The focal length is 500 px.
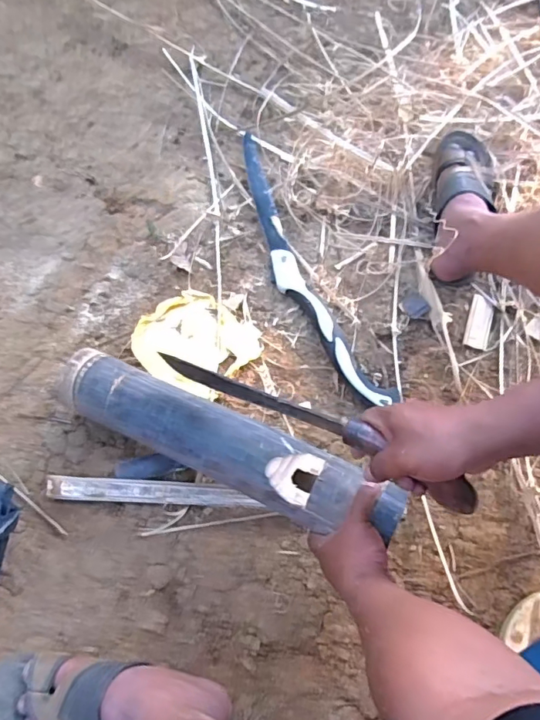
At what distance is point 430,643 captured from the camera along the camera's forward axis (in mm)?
290

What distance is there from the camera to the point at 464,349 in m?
0.787

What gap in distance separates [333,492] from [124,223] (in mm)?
619

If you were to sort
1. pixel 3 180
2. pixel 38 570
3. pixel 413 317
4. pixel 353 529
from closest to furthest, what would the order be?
pixel 353 529
pixel 38 570
pixel 413 317
pixel 3 180

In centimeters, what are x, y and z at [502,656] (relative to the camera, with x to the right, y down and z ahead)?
(13.5, 17.2, 28.8)

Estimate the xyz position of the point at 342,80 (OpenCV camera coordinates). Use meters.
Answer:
(0.147, -0.571, 1.016)

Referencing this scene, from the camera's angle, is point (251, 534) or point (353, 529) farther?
point (251, 534)

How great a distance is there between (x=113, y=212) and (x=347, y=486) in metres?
0.655

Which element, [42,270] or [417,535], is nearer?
[417,535]

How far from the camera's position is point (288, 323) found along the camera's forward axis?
0.797 m

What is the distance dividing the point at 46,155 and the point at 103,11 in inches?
18.48

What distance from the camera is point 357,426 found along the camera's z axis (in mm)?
480

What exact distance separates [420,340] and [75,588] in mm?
609

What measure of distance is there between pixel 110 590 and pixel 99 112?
898mm

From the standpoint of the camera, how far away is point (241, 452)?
581mm

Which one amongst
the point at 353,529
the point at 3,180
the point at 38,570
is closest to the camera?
the point at 353,529

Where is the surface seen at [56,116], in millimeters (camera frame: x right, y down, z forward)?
(-433, -494, 1010)

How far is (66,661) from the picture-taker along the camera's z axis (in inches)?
22.56

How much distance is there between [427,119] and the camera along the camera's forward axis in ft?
2.919

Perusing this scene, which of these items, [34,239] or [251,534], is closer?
[251,534]

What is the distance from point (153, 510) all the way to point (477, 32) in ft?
3.842

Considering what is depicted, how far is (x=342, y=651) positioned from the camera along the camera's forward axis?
614 millimetres

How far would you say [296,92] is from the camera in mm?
1014
